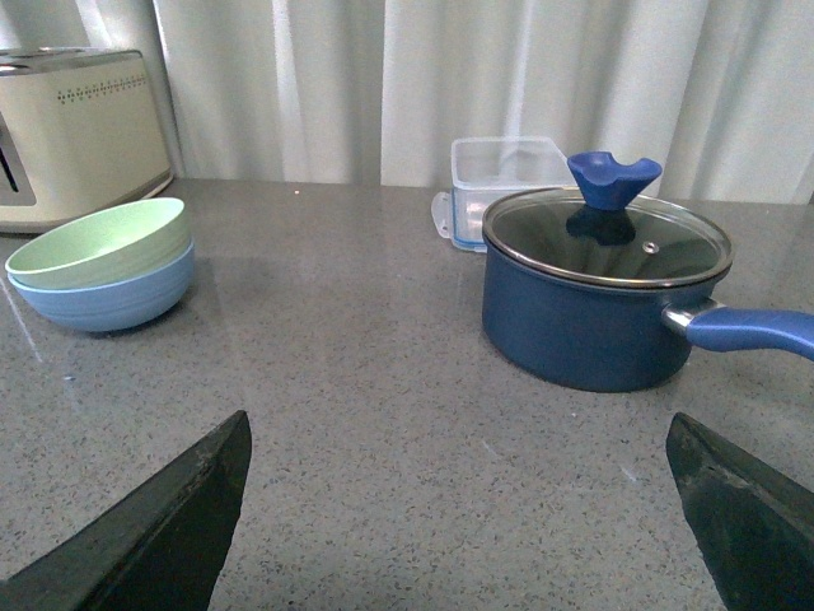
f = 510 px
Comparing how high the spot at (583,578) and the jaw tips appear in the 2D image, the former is lower.
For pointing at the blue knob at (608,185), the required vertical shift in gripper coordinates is down.
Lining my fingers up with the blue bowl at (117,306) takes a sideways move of 22.5 cm to the left.
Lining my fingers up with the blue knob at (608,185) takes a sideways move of 12.1 cm to the right.
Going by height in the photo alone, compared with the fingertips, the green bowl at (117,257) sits higher.
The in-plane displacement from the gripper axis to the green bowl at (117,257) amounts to 21.5 cm to the left and 7.6 cm down.
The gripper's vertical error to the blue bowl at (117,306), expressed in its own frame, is 11.5 cm down.
